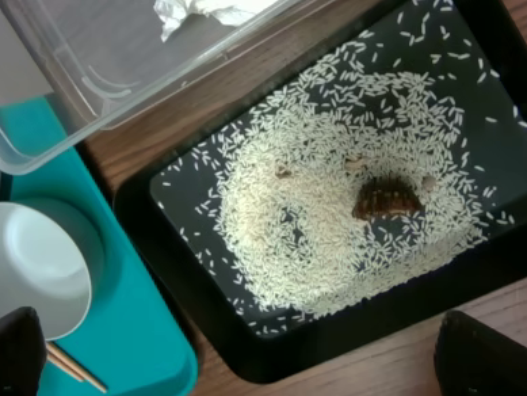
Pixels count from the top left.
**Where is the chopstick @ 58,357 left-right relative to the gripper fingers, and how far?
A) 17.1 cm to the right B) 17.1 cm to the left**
B

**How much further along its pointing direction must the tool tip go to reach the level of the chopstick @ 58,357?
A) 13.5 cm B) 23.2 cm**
B

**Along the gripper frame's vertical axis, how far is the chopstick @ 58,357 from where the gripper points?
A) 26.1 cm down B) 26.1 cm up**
A

